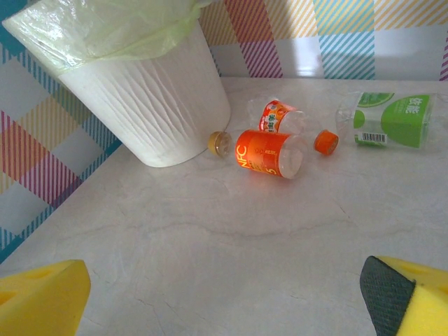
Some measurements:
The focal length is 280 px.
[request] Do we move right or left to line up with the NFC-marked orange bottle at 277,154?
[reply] right
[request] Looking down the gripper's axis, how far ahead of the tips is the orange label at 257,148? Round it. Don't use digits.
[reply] twenty-seven centimetres
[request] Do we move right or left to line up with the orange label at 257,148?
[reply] right
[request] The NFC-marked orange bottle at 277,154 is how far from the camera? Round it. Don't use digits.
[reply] thirty-five centimetres
